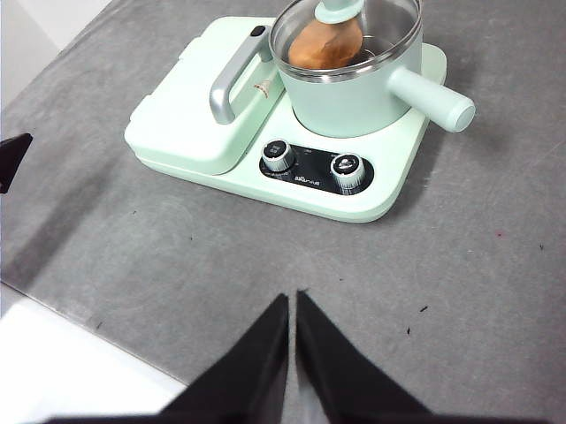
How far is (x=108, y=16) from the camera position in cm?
91.4

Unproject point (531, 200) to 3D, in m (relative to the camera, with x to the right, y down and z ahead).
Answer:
(0.244, -0.010, 0.405)

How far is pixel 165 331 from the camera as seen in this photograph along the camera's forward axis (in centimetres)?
43.7

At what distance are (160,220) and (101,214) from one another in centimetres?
10.3

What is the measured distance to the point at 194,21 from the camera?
0.79 m

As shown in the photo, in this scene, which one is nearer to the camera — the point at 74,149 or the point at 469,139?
the point at 469,139

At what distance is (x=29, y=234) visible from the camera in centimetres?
58.5

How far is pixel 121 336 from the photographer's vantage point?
0.45 metres

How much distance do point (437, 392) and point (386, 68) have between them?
292mm

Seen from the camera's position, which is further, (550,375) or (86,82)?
(86,82)

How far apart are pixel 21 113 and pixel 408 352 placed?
2.698ft

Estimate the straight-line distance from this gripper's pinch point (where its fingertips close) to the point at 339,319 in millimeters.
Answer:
284

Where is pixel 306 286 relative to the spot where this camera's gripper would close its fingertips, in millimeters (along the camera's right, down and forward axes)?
(16, 51, 298)

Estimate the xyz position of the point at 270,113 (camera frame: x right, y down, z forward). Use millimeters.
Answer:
(-25, -121, 495)

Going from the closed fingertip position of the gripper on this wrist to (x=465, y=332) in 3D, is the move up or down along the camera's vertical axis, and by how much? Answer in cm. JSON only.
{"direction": "down", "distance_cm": 7.9}

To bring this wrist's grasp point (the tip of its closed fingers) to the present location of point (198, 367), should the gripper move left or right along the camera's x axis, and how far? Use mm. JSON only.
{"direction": "left", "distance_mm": 94}

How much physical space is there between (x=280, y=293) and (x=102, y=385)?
0.21 meters

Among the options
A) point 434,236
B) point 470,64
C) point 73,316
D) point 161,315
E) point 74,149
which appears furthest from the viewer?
point 74,149

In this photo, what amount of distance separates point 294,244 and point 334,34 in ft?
0.75

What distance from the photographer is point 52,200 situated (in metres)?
0.61

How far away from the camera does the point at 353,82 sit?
38.0 cm

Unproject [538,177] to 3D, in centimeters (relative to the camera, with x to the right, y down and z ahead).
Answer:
(25.7, -3.4, 41.6)

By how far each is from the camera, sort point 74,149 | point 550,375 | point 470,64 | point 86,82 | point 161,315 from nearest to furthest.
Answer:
point 550,375 < point 161,315 < point 470,64 < point 74,149 < point 86,82

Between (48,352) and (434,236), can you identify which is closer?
(434,236)

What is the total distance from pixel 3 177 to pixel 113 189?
0.14 meters

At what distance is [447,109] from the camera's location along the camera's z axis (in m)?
0.35

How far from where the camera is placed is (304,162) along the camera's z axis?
1.439ft
